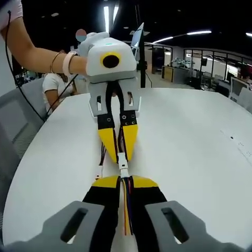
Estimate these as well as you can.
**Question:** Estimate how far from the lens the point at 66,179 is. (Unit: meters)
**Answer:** 0.153 meters

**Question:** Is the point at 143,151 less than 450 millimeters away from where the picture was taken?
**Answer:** yes

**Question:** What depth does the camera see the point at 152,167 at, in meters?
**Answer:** 0.177 meters

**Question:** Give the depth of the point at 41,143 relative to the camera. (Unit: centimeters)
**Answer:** 22.8 centimeters

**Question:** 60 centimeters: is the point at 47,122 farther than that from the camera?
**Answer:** no

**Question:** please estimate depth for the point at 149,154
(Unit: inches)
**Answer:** 8.0 inches

